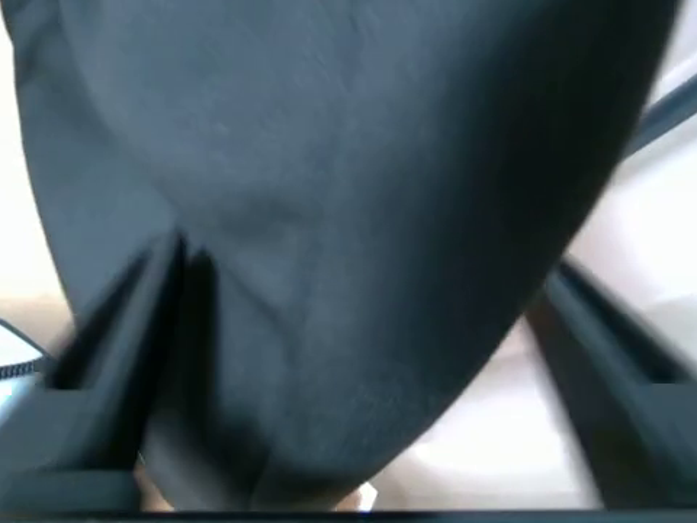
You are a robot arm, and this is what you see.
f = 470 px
Prompt: Depth reading at pixel 696,336?
Response: 51.0cm

Prompt: What distance is pixel 633,212 from the camera at?
Response: 55.0cm

Prompt: Say the depth of pixel 10,334.
Response: 76.1cm

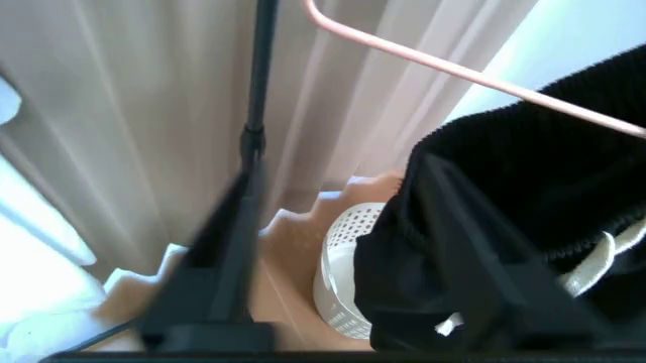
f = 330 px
Prompt: Depth reading at pixel 108,90?
Response: 53.2cm

Prompt: What distance is pixel 87,299 from the camera at?
Response: 67.5cm

Prompt: Say the depth of pixel 130,102.
Response: 57.0cm

